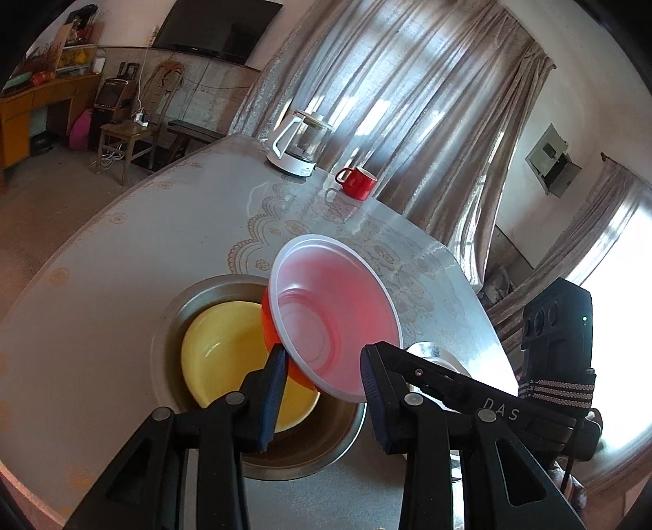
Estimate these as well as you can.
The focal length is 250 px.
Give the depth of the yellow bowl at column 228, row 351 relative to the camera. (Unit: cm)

Approximately 18.5 centimetres.

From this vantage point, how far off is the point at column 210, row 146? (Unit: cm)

Estimated at 52.8 centimetres.

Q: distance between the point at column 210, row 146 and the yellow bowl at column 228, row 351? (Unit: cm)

57.7 centimetres

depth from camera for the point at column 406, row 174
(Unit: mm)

Estimated at 1737 millimetres.

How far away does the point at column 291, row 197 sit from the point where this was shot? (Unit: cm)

53.0 centimetres from the camera.

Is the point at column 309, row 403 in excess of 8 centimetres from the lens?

Yep

